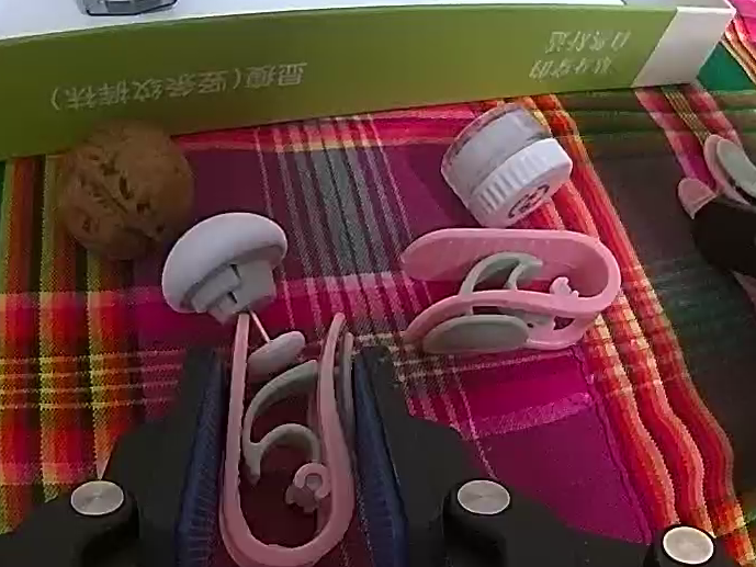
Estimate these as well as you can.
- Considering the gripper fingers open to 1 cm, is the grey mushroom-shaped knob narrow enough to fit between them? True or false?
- False.
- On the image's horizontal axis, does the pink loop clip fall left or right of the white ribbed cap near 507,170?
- Left.
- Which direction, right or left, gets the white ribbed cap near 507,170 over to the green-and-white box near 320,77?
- Left.
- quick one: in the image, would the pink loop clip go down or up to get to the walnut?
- Up.
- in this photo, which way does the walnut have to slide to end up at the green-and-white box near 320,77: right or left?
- Right.
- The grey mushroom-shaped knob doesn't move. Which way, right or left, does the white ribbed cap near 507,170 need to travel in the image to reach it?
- Left.
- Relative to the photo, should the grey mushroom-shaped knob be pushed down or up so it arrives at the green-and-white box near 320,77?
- Up.
